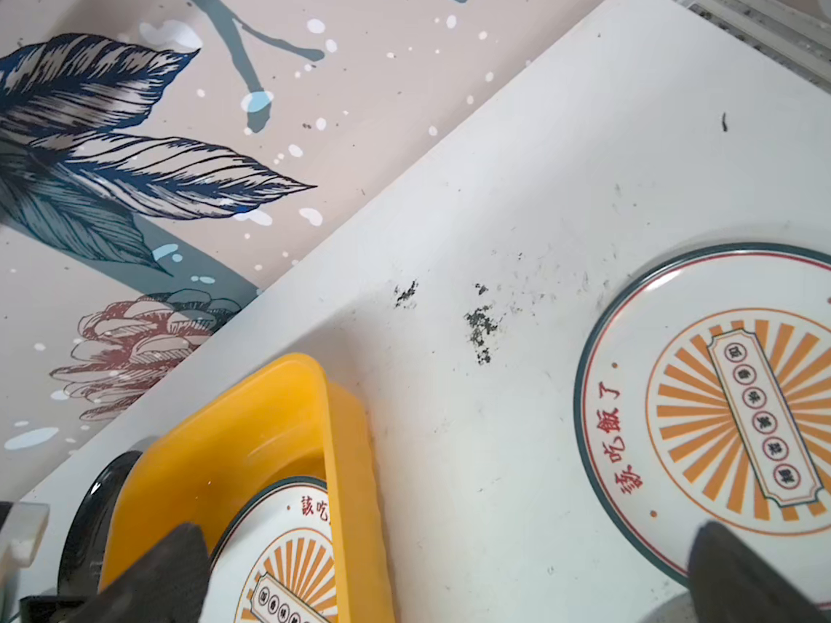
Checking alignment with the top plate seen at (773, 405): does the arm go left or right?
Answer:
right
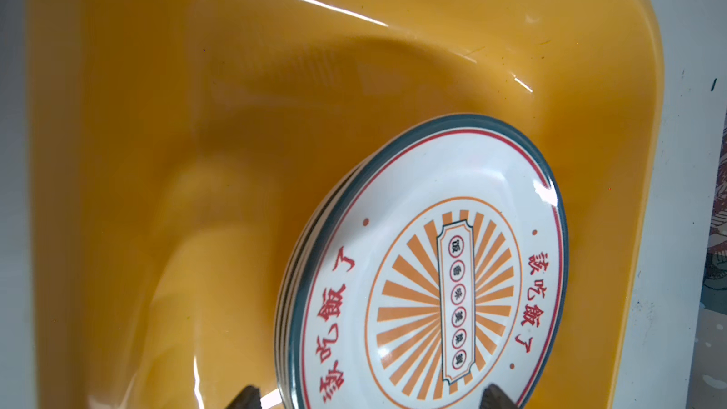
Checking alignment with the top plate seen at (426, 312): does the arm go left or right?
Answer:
right
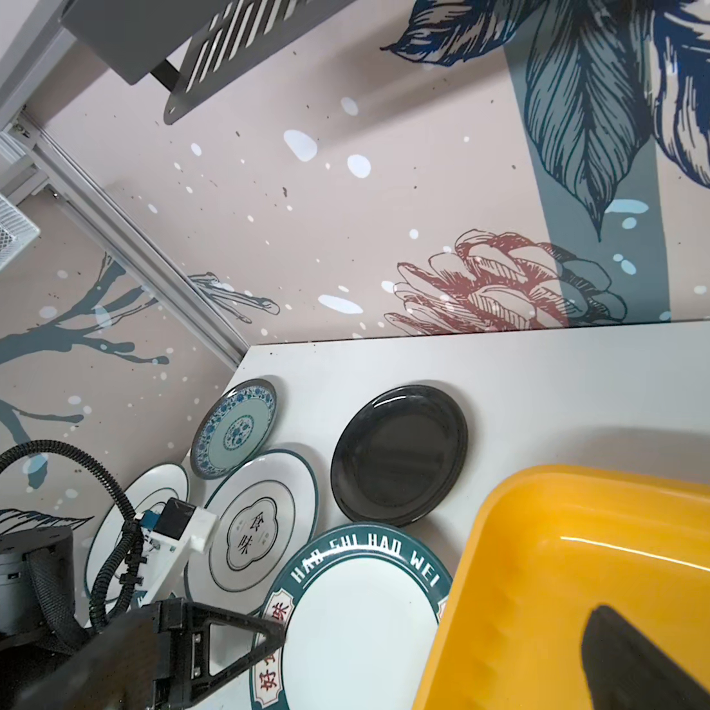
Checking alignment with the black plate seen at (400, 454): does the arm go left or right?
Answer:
right
